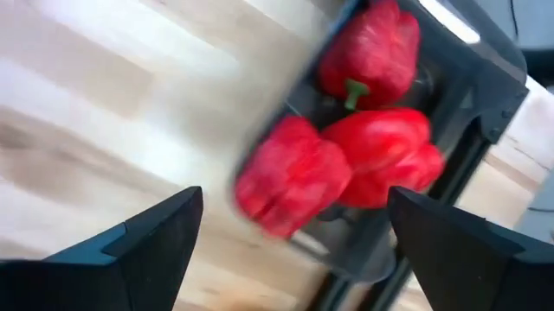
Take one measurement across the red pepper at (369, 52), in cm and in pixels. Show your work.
True size ≈ 6.4 cm
Edge pixels: (342, 31), (409, 85)
Size in the image = √((409 − 342)² + (85 − 31)²) = 86 px
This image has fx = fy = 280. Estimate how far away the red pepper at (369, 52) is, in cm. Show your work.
Distance from the camera = focal length × true size / size in the image = 280 × 6.4 / 86 = 20.8 cm
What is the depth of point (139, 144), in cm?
24.3
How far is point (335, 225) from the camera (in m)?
0.29
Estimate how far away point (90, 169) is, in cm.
23.9
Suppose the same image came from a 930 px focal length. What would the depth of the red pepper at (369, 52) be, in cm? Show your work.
Distance from the camera = focal length × true size / size in the image = 930 × 6.4 / 86 = 69.2 cm
